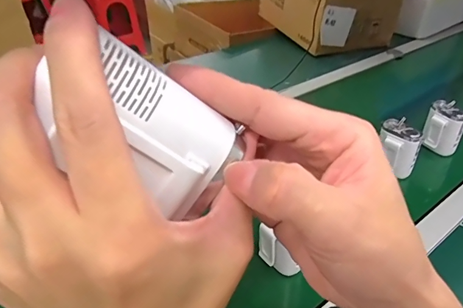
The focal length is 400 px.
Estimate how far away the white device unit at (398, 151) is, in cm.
66.5
